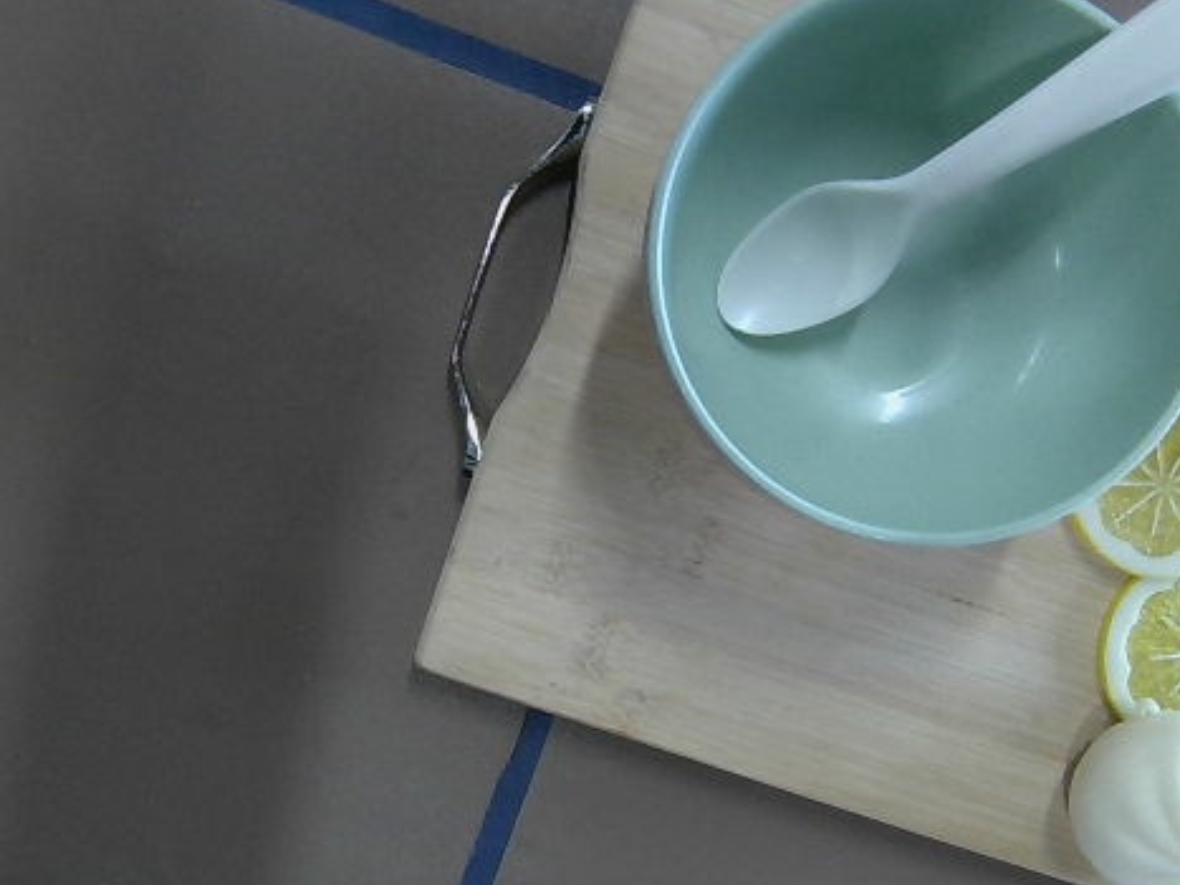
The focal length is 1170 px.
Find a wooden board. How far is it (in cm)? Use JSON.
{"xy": [630, 590], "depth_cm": 35.0}
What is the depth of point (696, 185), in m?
0.290
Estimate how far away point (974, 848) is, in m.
0.363
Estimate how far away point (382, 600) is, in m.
0.356
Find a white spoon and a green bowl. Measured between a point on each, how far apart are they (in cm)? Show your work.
White spoon: pixel (827, 249), depth ≈ 30.8 cm
Green bowl: pixel (1034, 345), depth ≈ 31.5 cm
Offset across the image ≈ 6.2 cm
Depth offset = 31.5 - 30.8 = 0.7 cm
Straight-line distance = sqrt(offset across the image^2 + depth offset^2) = sqrt(6.2^2 + 0.7^2) = 6.2 cm
